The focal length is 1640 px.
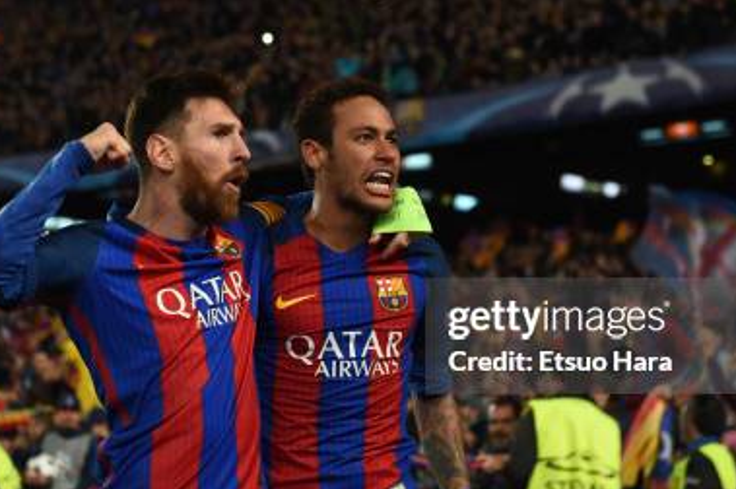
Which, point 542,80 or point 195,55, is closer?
point 542,80

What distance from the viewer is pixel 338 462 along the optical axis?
4657 millimetres

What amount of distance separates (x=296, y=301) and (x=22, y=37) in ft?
84.8

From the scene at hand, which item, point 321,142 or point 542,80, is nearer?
point 321,142

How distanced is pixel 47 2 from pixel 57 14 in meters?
0.80

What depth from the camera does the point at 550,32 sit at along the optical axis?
21020 millimetres

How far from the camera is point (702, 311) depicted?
1137 centimetres

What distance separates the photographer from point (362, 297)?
476 centimetres

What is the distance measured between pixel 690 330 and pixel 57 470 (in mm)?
4812

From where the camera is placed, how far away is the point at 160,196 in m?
4.33

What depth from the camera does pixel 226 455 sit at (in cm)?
421

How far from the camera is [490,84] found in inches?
833

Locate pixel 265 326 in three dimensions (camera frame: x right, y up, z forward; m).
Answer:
(-0.30, -0.24, 4.71)

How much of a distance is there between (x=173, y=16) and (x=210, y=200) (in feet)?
79.7

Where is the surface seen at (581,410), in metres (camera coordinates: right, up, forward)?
(1.21, -0.94, 9.39)

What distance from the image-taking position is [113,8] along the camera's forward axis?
2925 cm

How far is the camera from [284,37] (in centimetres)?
2500

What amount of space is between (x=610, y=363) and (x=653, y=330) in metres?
0.46

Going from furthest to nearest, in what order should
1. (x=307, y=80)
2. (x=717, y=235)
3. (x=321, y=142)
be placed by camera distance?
(x=307, y=80)
(x=717, y=235)
(x=321, y=142)

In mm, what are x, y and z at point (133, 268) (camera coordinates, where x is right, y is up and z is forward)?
(-607, -63, 4221)

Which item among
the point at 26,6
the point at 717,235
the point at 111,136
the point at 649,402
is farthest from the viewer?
the point at 26,6

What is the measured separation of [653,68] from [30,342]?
29.4 ft
